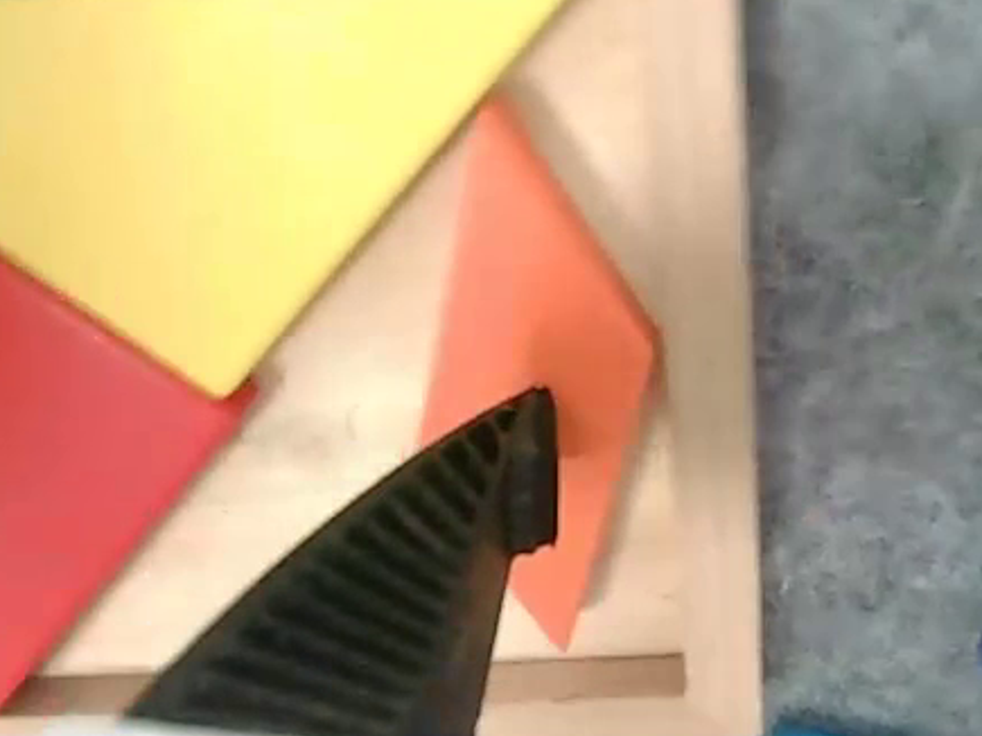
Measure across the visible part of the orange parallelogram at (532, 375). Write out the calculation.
Physical size ≈ 2.8 cm
Endpoints: (432, 360), (648, 394)
Apparent size = √((648 − 432)² + (394 − 360)²) = 219 px
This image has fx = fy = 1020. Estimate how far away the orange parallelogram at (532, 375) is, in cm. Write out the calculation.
Distance = focal length × physical size / apparent size = 1020 × 2.8 / 219 = 13.0 cm
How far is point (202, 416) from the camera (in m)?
0.131
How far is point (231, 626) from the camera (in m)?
0.086
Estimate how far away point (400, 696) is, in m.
0.083
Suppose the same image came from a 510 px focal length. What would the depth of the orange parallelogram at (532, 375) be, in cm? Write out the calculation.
Distance = focal length × physical size / apparent size = 510 × 2.8 / 219 = 6.5 cm
